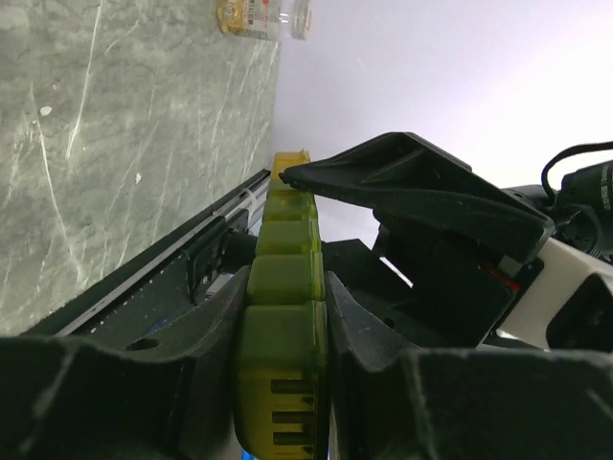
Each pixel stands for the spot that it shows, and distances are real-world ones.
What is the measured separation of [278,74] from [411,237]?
537 mm

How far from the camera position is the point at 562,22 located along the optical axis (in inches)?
23.94

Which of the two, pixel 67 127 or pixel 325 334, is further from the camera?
pixel 67 127

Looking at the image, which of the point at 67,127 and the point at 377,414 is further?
the point at 67,127

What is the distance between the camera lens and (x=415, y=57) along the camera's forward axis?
0.665 metres

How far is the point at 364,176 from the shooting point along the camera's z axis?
19.0 cm

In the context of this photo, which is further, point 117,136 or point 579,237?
point 117,136

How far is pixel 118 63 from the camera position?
0.873ft

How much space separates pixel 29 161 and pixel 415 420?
25.2 centimetres

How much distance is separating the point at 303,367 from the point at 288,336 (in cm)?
1.0

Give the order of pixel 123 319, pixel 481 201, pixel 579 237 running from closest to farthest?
1. pixel 481 201
2. pixel 579 237
3. pixel 123 319

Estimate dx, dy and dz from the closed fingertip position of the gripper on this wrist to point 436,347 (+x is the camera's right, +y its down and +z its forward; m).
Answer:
(0.076, 0.044, 0.051)

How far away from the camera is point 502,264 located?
192mm

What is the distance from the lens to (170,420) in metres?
0.060

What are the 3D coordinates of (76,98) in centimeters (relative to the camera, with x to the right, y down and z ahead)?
(-14.6, -8.5, 23.6)

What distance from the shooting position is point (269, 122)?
0.678m

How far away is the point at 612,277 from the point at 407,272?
0.103 meters

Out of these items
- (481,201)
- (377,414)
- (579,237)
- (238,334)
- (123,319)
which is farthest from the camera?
(123,319)

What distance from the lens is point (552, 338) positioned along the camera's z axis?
0.598 ft

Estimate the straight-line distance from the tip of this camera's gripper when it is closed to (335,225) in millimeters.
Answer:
668

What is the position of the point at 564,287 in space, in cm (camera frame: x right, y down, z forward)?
(12.4, 2.6, 17.7)

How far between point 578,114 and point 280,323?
77.1cm

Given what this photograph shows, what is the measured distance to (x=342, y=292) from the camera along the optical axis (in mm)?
114

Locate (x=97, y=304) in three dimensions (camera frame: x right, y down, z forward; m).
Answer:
(-0.176, 0.061, 0.315)

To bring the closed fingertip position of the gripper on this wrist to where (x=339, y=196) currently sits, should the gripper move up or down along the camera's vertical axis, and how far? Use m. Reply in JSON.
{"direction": "up", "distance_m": 0.035}

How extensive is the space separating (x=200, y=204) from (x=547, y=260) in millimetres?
376

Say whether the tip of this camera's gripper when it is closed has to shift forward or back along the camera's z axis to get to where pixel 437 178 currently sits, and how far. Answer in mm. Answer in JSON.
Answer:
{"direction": "forward", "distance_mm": 47}
